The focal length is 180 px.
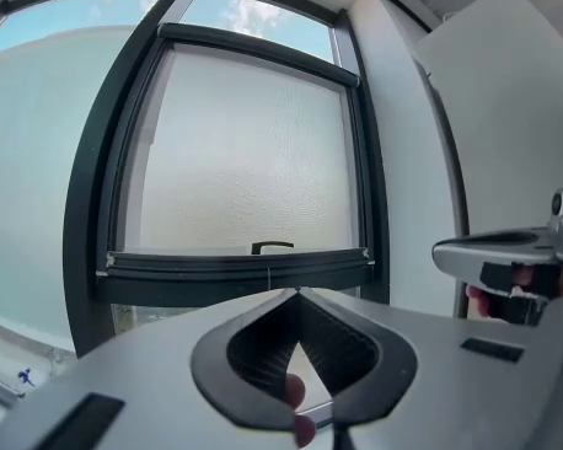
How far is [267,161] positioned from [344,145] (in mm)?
361

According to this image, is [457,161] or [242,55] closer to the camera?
[457,161]

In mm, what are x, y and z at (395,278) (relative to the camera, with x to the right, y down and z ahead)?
(398, 199, 587)

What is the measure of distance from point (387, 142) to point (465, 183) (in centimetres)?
34.6

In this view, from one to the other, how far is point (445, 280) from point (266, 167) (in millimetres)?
653

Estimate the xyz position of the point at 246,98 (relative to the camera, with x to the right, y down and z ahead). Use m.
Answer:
(-0.134, -0.454, 0.579)

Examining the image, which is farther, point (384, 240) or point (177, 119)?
point (384, 240)

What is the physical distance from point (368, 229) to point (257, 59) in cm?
77.5

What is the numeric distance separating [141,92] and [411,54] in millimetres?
943

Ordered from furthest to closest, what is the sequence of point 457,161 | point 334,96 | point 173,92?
point 334,96 > point 173,92 > point 457,161

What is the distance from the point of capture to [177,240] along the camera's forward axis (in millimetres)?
500

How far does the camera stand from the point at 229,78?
0.56m

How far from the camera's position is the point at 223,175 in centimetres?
54.9

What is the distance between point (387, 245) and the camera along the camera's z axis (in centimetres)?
61.1

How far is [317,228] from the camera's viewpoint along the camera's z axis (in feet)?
2.14

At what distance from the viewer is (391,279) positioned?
23.73 inches

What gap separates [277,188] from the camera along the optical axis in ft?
1.99

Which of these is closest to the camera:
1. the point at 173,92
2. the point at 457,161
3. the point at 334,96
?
the point at 457,161

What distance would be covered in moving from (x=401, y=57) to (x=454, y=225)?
2.172 feet

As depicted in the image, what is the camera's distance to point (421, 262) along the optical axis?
492mm

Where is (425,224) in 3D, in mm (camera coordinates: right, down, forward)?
(440, 8, 476)

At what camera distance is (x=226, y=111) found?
555 mm

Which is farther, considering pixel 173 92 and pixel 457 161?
pixel 173 92
